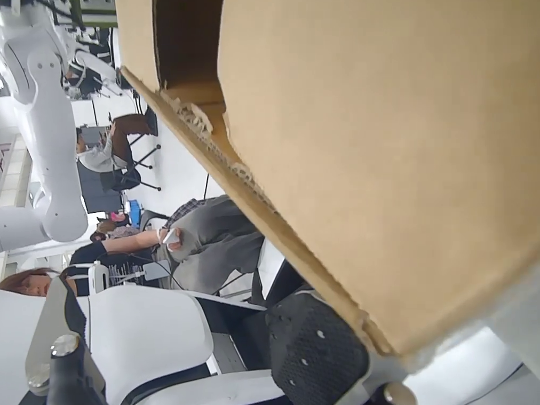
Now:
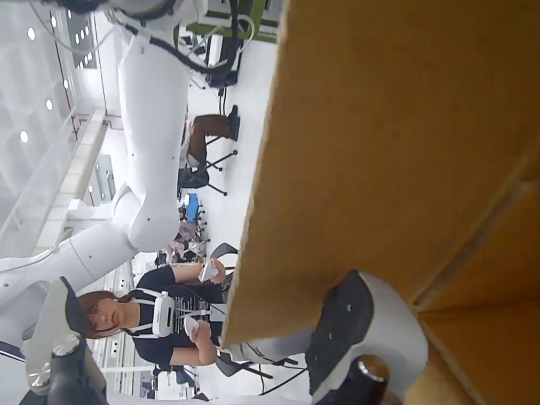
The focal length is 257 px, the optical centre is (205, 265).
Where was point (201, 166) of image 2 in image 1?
[129, 165]
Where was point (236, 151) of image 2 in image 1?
[159, 146]
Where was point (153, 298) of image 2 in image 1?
[86, 269]
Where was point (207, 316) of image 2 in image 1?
[143, 278]
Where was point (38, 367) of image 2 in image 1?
on the gripper
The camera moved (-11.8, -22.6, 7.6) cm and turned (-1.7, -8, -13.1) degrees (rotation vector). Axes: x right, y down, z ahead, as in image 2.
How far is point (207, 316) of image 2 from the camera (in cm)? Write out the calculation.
Same point in image 1: (143, 278)
Lens distortion: small
With the camera's turn undone = (143, 278) rotated by (1.7, 8, 13.1) degrees = (179, 260)
Disparity in y = 260 - 316 = -56 px
Pixels from centre = 260 - 265 = -5 px
Depth = (focal length * move down - pixels from centre * move ahead) / disparity = (257 * (-22.6) - (-5) * 7.6) / (-56) = (-5808.2 - (-38)) / (-56) = -5770.2 / (-56) = 103.0 cm
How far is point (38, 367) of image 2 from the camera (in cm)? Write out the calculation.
Same point in image 1: it moves with the camera, so can't triangulate
Depth by eye: about 7.8 cm
